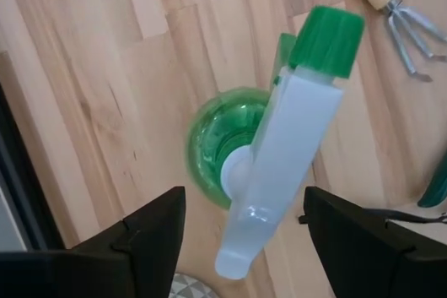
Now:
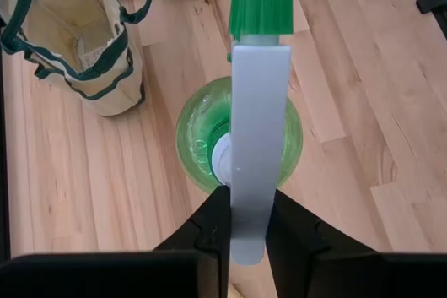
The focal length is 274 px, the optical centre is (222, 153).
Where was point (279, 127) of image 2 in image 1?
moved
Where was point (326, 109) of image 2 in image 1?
out of view
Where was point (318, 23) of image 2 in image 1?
out of view
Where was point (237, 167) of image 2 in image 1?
moved
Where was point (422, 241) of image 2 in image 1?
out of view
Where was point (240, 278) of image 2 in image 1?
out of view
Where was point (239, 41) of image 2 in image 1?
moved
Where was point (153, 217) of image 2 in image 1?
out of view
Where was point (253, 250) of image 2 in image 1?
moved
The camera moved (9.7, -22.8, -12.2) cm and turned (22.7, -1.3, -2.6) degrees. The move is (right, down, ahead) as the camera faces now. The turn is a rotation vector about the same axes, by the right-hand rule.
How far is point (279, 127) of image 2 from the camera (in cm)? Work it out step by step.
Same point in image 1: it moved, so can't triangulate
Estimated depth ≈ 7.4 cm
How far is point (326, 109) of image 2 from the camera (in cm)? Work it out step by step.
Same point in image 1: out of view, so can't triangulate
Estimated depth ≈ 41.2 cm
